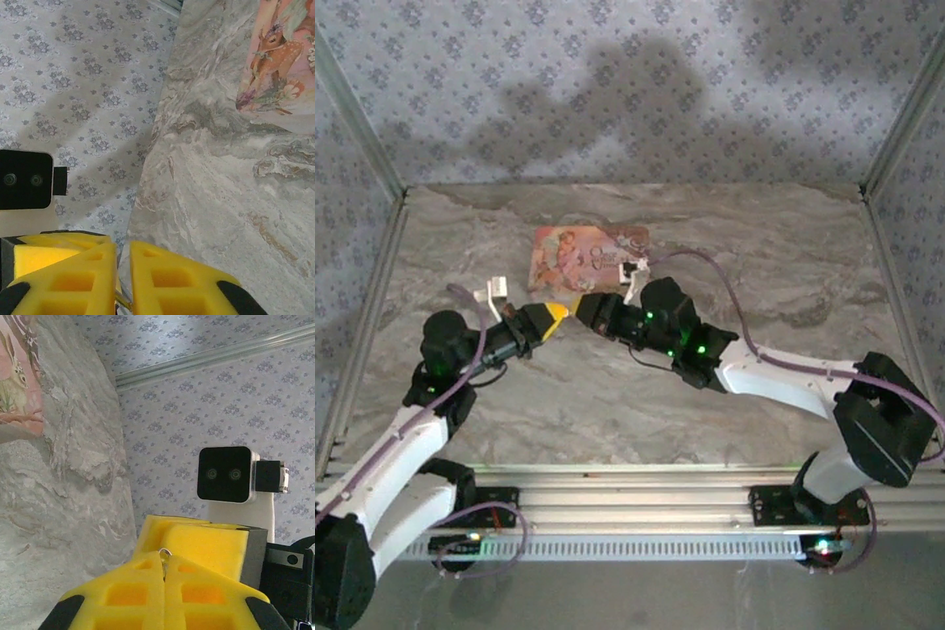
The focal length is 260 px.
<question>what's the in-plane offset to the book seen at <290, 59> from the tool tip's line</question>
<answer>141 mm right and 56 mm up</answer>
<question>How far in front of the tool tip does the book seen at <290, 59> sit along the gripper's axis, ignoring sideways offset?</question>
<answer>157 mm</answer>
